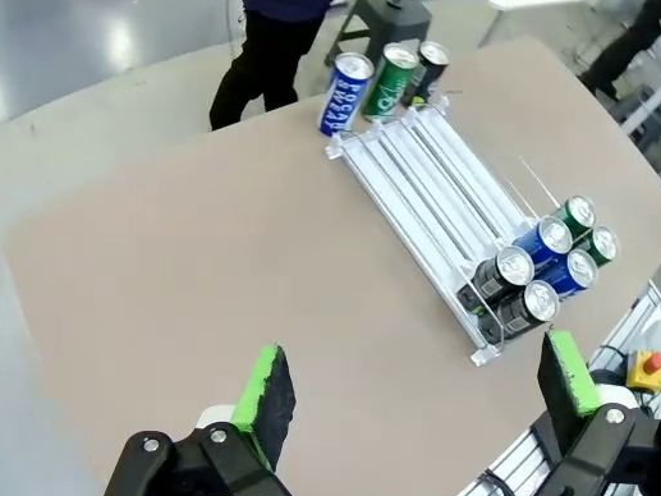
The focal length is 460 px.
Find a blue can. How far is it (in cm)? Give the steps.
Pixel: (353, 70)
Opposite edges: (329, 90), (361, 99)
Span in the image = √((361 - 329)² + (99 - 90)²) = 33 px
Real span ≈ 4.6 cm
Distance from the camera = focal length × real span / span in the image = 460 × 4.6 / 33 = 64.1 cm
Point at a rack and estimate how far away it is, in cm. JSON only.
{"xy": [450, 211], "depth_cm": 69.7}
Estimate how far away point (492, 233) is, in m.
0.705
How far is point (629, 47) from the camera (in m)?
2.085
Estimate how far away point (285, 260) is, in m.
0.583
